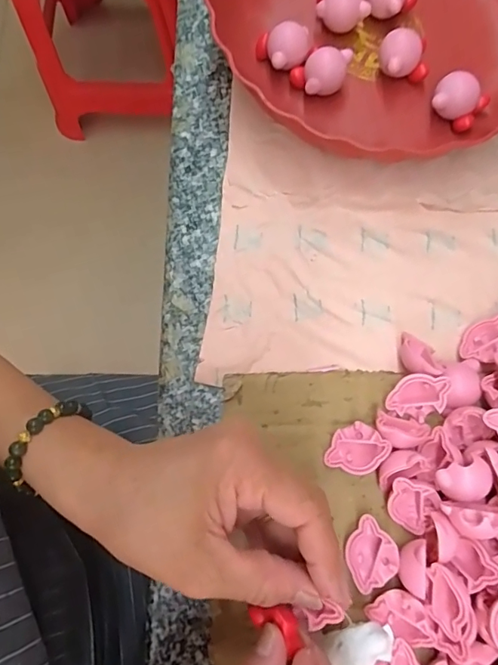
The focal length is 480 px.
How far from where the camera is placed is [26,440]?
0.765 ft

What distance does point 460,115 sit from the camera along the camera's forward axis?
32.6 cm

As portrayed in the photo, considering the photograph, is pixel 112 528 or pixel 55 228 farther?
pixel 55 228

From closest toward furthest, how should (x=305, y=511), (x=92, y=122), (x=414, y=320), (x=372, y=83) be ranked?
(x=305, y=511) < (x=414, y=320) < (x=372, y=83) < (x=92, y=122)

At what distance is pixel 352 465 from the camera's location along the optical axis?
0.28 meters

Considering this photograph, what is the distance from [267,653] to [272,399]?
0.436ft

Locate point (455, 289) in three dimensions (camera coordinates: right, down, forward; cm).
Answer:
(13.6, -2.8, 31.4)

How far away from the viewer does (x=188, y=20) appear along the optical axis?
0.37 meters

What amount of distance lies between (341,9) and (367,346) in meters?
0.24

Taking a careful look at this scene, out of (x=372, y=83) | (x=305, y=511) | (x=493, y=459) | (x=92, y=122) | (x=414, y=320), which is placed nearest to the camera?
(x=305, y=511)

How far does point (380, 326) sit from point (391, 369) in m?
0.03

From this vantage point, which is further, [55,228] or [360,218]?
[55,228]

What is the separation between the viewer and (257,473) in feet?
0.67

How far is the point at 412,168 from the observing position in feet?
1.09

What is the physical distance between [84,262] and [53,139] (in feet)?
1.07

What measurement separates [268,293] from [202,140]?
12.5 centimetres

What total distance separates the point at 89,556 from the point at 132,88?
105.4 centimetres

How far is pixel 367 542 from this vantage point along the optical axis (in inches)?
10.54

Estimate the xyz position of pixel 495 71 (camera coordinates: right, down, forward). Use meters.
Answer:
(0.179, -0.189, 0.346)

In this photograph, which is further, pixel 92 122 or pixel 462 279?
pixel 92 122

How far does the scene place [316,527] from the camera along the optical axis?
203 millimetres

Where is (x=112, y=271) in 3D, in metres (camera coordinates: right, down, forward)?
(-0.383, -0.171, 1.341)

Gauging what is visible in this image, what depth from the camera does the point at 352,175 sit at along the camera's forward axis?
333mm
